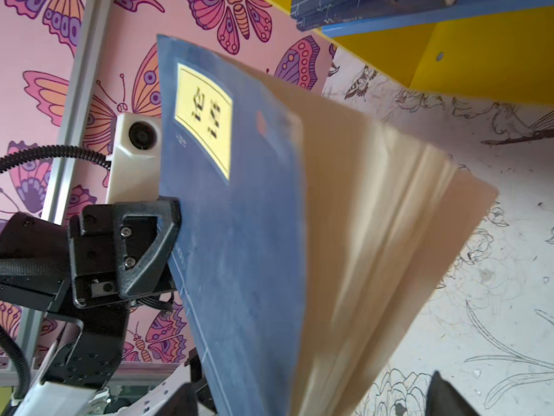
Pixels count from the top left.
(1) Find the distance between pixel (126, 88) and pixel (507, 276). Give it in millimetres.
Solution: About 628 millimetres apart.
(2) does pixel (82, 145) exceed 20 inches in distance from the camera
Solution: Yes.
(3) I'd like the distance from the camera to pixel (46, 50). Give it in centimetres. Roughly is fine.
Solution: Roughly 56 centimetres.
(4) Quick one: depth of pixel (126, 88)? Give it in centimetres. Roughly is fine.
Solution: Maybe 60 centimetres.
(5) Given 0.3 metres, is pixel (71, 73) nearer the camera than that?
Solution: No.
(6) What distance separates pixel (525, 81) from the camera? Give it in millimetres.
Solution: Depth: 253 millimetres.
